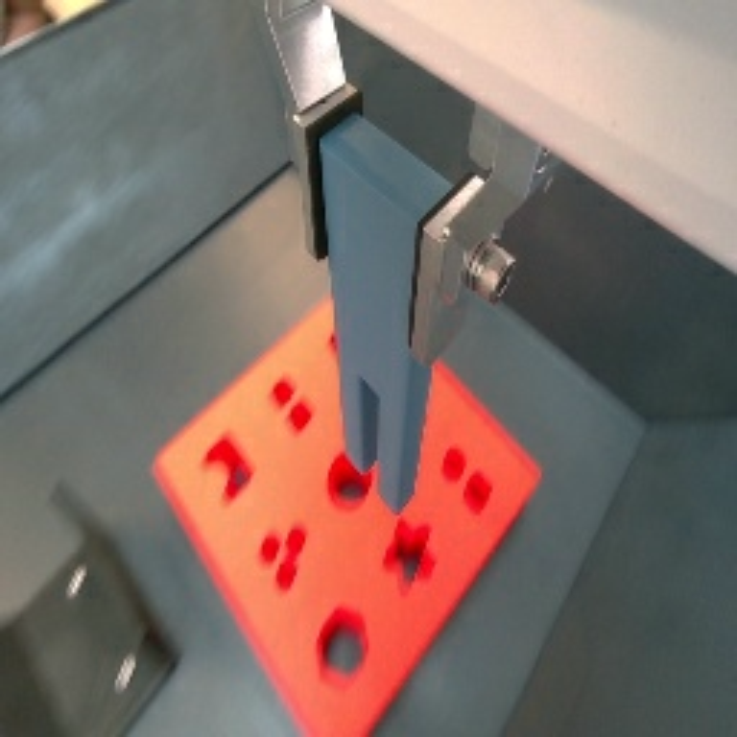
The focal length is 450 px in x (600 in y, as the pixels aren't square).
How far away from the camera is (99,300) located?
0.492 metres

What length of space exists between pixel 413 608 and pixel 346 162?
0.881 feet

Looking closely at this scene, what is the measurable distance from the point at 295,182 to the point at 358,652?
0.437 meters

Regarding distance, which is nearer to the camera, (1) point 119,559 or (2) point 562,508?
(1) point 119,559

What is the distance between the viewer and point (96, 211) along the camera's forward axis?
19.45 inches

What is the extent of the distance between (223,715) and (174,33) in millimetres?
549

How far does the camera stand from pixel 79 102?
488 mm

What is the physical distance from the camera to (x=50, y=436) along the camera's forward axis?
1.434 feet

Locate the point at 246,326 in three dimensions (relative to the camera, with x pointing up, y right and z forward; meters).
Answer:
(0.034, -0.126, 0.495)

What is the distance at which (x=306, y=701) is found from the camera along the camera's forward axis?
0.301 metres

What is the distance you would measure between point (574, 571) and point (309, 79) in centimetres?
38.0

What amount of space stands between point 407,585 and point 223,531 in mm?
145

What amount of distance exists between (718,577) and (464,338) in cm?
26.2

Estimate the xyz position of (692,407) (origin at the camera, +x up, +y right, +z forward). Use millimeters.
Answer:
(-27, 302, 405)

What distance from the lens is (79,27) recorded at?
0.485 meters

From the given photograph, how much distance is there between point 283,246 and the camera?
0.547 m

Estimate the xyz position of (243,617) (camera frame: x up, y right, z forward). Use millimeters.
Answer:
(-136, -85, 324)

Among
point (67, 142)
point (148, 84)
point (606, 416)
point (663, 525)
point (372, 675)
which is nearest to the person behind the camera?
point (372, 675)

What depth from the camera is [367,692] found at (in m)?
0.303

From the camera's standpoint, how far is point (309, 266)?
0.533 metres

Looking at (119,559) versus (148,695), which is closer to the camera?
(148,695)

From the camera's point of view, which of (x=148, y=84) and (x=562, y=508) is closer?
(x=562, y=508)

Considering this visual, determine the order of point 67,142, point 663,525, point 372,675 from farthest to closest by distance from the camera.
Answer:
point 67,142 → point 663,525 → point 372,675
